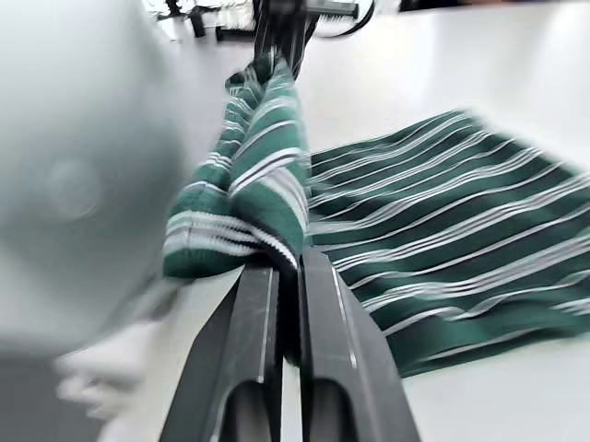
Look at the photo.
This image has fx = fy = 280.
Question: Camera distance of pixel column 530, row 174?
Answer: ~0.221 meters

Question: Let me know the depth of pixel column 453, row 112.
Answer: ~0.308 meters

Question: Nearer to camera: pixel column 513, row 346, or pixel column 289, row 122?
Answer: pixel column 289, row 122

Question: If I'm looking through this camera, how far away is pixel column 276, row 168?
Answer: ~0.088 meters

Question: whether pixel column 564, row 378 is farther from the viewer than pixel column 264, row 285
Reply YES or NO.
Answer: YES

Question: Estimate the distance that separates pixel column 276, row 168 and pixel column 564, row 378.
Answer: ~0.168 meters

